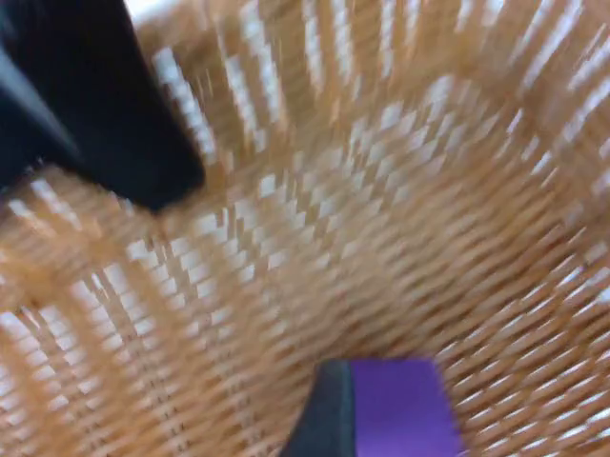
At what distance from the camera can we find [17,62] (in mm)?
148

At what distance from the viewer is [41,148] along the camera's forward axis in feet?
0.566

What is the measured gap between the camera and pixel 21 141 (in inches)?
6.66

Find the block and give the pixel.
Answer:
(396,405)
